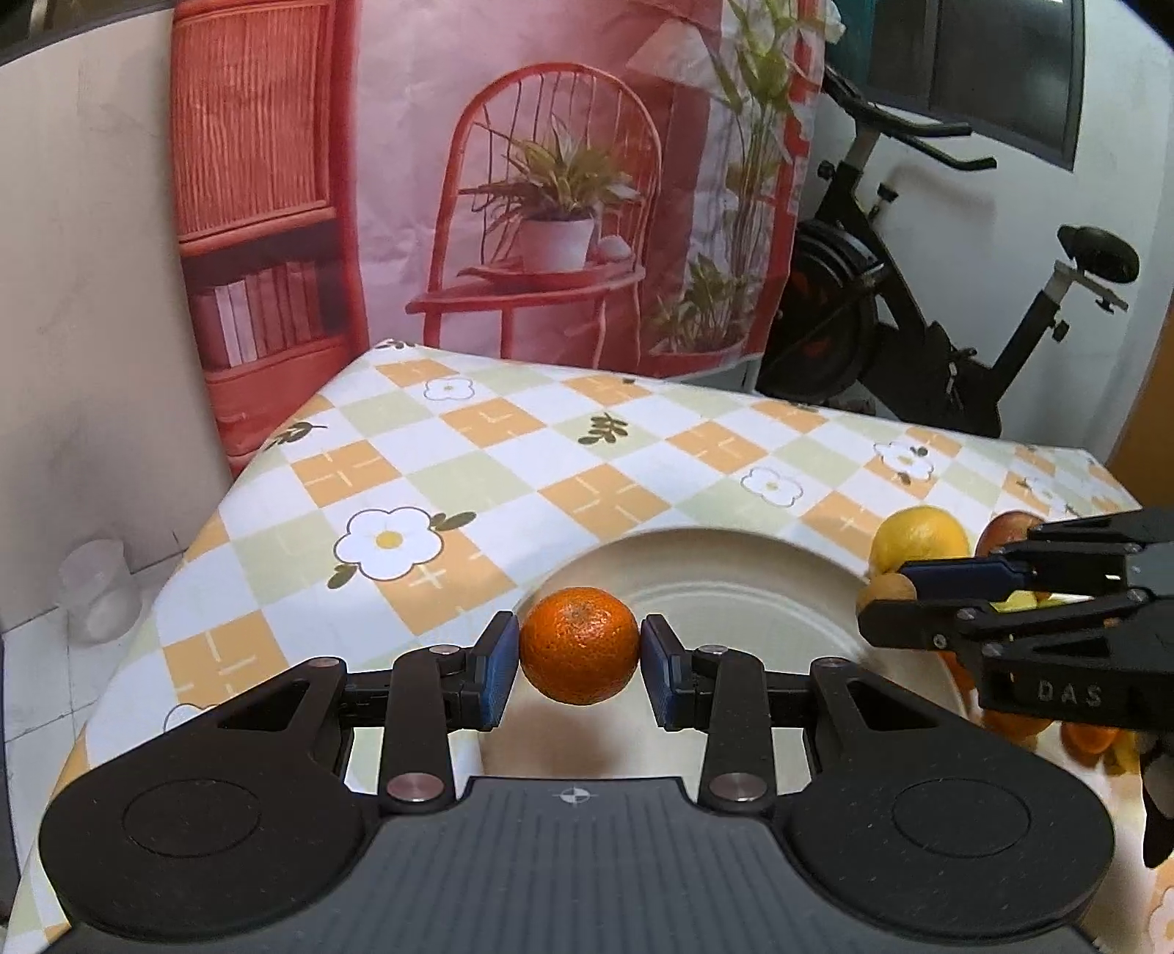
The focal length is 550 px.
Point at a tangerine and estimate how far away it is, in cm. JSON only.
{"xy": [580, 637], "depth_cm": 14.7}
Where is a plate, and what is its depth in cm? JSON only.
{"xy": [768, 597], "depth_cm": 24.6}
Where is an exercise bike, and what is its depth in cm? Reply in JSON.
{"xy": [829, 339], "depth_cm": 126.7}
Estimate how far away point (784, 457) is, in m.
0.375
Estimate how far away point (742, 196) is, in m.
0.972
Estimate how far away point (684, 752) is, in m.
0.187
